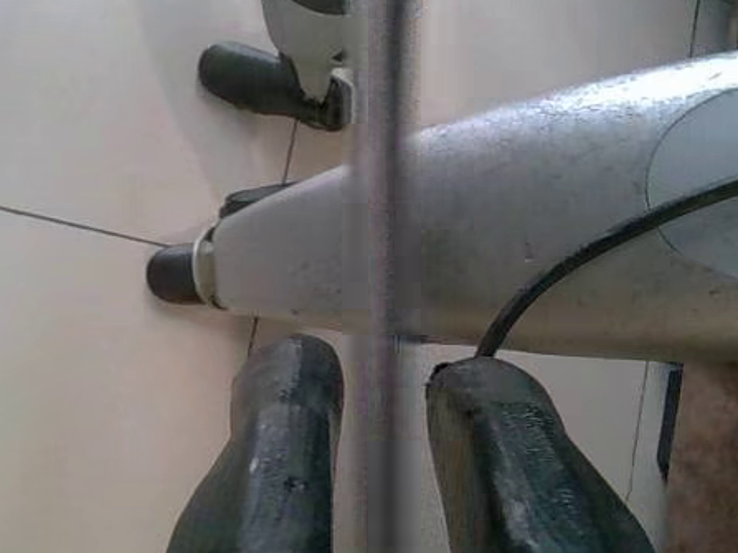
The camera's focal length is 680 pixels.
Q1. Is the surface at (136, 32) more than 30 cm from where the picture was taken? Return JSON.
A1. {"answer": true}

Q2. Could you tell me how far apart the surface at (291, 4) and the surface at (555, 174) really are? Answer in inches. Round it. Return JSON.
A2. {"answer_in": 15}

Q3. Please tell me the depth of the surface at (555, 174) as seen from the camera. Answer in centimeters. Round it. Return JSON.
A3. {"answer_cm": 19}

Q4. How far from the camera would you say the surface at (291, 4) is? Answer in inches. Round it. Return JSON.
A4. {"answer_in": 20}

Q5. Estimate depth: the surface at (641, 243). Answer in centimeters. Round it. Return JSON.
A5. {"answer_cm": 18}

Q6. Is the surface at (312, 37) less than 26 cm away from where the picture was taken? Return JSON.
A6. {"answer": false}

